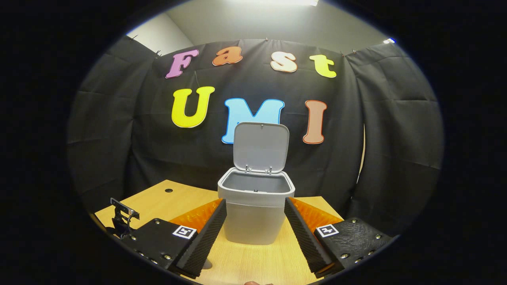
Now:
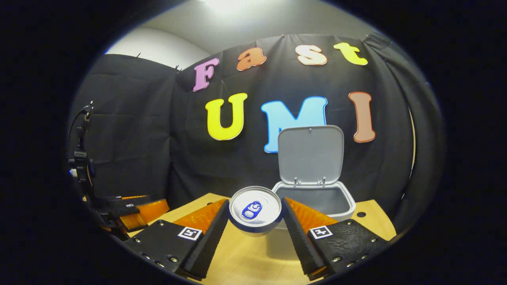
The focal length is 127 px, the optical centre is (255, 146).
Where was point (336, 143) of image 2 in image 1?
[282, 140]
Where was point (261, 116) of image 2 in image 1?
[223, 110]
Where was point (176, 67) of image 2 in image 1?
[157, 52]
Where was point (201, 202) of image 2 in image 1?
[160, 189]
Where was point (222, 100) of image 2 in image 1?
[190, 90]
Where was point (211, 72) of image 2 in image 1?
[188, 62]
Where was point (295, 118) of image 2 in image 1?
[253, 115]
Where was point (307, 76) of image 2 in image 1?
[273, 80]
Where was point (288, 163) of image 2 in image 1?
[241, 153]
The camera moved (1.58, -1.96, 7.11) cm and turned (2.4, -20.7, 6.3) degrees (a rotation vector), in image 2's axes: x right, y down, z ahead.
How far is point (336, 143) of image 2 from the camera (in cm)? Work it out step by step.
In image 1: (282, 140)
Lens distortion: too large to triangulate
Estimated depth ≈ 29.9 cm
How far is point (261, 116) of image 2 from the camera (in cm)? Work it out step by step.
In image 1: (223, 110)
Lens distortion: too large to triangulate
Estimated depth ≈ 66.1 cm
